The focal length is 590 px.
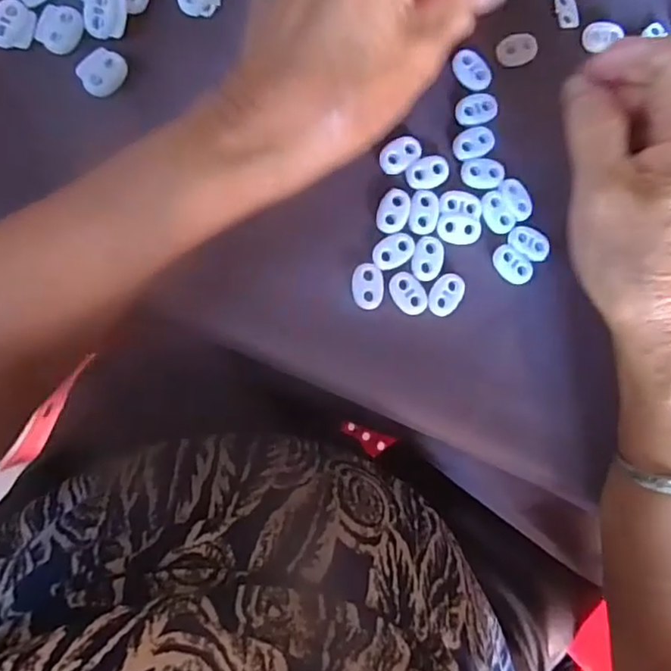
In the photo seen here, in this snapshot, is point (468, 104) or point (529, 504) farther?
point (529, 504)

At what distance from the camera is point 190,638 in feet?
0.71

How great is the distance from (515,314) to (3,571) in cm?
29.0

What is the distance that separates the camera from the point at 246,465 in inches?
12.62

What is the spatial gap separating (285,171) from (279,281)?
9.1 cm

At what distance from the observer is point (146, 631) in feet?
0.70

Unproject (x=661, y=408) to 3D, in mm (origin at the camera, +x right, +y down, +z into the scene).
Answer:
(143, 32, 256)

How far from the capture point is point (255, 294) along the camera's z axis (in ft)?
0.97

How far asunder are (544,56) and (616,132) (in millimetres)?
93

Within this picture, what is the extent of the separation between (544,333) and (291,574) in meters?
0.17

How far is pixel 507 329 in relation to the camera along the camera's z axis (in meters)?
0.30

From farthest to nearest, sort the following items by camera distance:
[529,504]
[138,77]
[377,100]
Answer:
[529,504] → [138,77] → [377,100]

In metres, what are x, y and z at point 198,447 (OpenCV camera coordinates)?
(-0.076, 0.061, 0.330)

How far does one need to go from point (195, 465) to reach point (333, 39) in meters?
0.22

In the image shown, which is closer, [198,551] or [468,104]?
[198,551]

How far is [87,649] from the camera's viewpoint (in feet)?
0.66

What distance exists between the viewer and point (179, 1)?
28.4 cm

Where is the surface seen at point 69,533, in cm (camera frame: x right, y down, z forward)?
(-13.6, 10.1, 30.9)

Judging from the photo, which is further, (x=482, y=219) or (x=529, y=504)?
(x=529, y=504)

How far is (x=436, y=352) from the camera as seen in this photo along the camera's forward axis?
298mm

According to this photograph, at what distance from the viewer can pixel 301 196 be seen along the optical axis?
29.4 cm

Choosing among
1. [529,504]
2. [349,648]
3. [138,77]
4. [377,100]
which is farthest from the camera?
[529,504]

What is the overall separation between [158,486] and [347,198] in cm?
17.8
